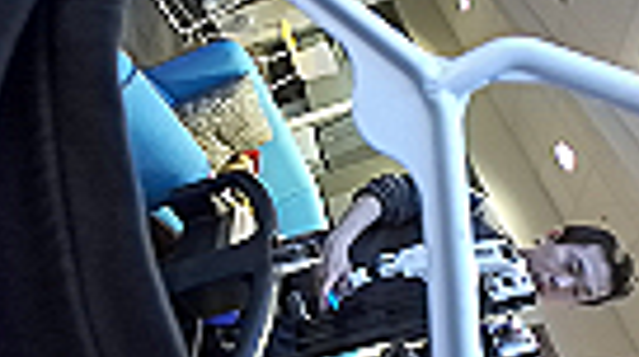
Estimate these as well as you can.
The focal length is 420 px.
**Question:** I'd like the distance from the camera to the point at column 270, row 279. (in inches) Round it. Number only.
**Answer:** 23

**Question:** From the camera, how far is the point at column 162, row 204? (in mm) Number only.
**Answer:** 867

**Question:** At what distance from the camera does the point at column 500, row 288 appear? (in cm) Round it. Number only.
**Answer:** 82

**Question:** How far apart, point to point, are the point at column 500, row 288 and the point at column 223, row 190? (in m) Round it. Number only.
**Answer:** 0.58

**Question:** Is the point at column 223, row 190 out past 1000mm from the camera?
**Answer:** Nope.

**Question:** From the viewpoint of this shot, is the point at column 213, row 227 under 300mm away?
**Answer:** Nope.

